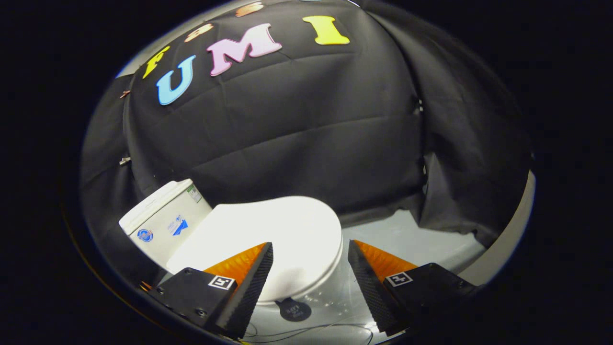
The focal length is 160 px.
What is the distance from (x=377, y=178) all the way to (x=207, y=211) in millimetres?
749

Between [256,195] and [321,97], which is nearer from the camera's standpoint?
[321,97]

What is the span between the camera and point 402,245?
57.6 cm

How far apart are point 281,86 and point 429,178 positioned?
0.833 metres

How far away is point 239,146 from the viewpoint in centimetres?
61.8

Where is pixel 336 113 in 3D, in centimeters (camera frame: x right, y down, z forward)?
(10.5, -30.0, 57.6)

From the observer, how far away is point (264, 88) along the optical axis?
0.515 m

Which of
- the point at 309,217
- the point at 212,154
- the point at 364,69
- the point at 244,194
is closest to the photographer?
the point at 309,217

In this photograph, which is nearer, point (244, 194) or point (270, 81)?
point (270, 81)

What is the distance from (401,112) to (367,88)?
0.197 meters

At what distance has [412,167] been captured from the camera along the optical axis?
2.284 feet

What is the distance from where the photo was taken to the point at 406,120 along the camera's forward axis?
58.2cm

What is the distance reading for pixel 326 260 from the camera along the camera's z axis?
0.764 feet

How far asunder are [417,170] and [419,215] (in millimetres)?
287

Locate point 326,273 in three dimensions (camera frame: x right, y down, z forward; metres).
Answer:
(0.027, 0.181, 0.216)

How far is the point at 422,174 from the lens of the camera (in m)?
0.718

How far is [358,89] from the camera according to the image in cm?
52.5

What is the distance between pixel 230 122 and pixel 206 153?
208 millimetres

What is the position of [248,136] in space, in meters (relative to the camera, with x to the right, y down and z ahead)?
(-0.260, -0.205, 0.602)

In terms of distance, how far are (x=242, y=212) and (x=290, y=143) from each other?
1.192 ft

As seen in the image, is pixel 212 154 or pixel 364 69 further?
pixel 212 154

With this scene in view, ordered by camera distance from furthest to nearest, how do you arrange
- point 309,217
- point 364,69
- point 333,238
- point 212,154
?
point 212,154 → point 364,69 → point 309,217 → point 333,238

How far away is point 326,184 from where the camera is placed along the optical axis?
715 mm
